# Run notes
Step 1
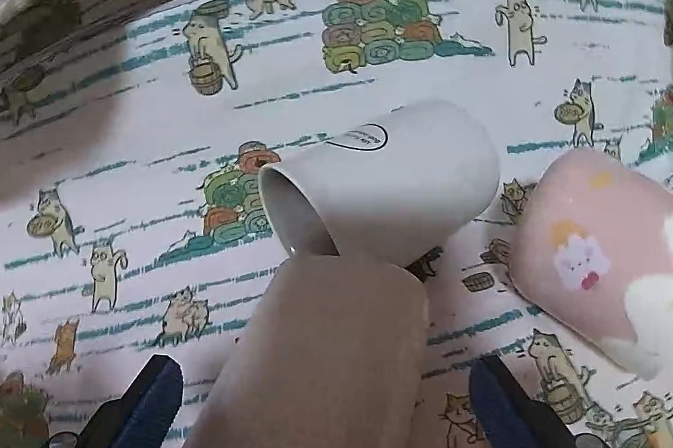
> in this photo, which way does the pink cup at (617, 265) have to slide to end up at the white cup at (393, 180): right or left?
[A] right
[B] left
B
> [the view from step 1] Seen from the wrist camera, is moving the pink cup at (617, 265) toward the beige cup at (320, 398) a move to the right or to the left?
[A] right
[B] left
B
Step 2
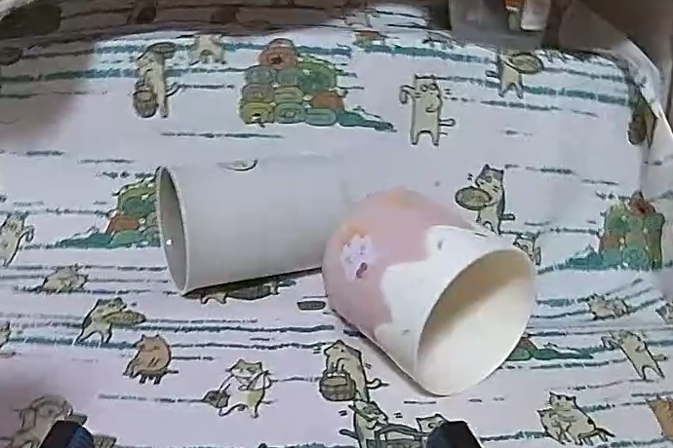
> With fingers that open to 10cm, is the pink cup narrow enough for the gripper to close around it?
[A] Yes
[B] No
A
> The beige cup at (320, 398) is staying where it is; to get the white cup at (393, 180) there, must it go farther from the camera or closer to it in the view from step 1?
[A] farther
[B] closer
B
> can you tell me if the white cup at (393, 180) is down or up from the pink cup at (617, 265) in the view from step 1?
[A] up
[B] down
A
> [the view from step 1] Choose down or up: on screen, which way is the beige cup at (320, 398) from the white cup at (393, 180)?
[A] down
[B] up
A
